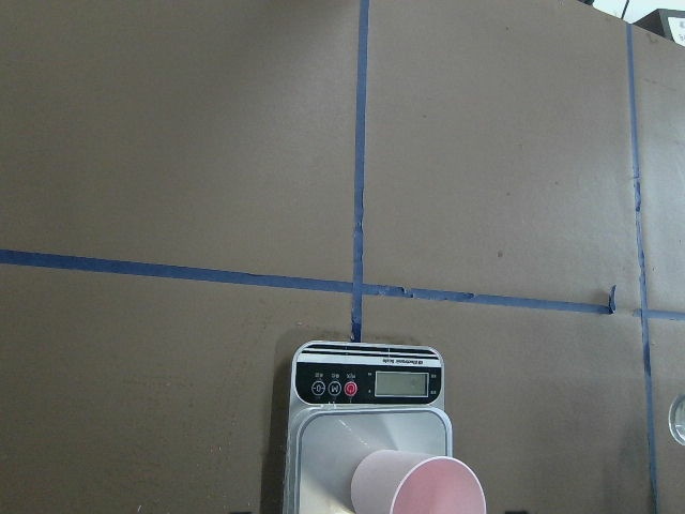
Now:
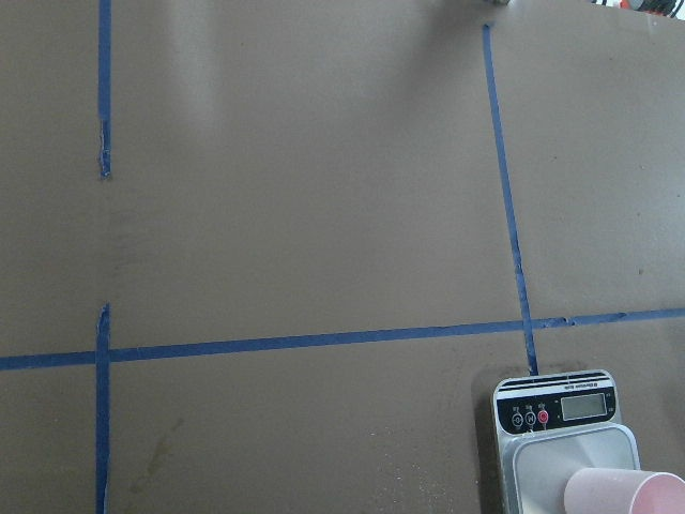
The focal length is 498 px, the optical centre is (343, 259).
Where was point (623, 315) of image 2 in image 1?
[471, 296]
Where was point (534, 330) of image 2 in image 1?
[365, 295]
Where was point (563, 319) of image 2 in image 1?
[401, 289]
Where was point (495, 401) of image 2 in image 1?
[294, 362]
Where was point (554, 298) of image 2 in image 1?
[395, 265]
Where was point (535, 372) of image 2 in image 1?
[357, 340]
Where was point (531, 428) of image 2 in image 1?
[333, 400]
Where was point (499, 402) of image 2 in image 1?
[299, 364]
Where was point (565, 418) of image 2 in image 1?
[377, 393]
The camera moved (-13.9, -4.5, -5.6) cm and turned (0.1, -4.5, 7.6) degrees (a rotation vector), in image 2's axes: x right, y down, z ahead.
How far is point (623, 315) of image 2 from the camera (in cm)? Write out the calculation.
Same point in image 1: (471, 296)
Lens distortion: small
With the camera's turn undone = (471, 296) rotated by (-0.1, 4.5, -7.6) degrees = (518, 277)
Parallax in x = 518 - 623 = -105 px
Pixels from centre = 518 - 343 = 175 px
Depth = (focal length × move right - pixels from centre × move ahead) / parallax = (498 × (-13.9) - 175 × (-5.6)) / (-105) = (-6922.2 - (-980)) / (-105) = -5942.2 / (-105) = 56.6 cm
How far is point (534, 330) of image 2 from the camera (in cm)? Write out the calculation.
Same point in image 1: (365, 295)
Lens distortion: small
With the camera's turn undone = (365, 295) rotated by (-0.1, 4.5, -7.6) degrees = (409, 290)
Parallax in x = 409 - 534 = -125 px
Pixels from centre = 409 - 343 = 66 px
Depth = (focal length × move right - pixels from centre × move ahead) / parallax = (498 × (-13.9) - 66 × (-5.6)) / (-125) = (-6922.2 - (-369.6)) / (-125) = -6552.6 / (-125) = 52.4 cm
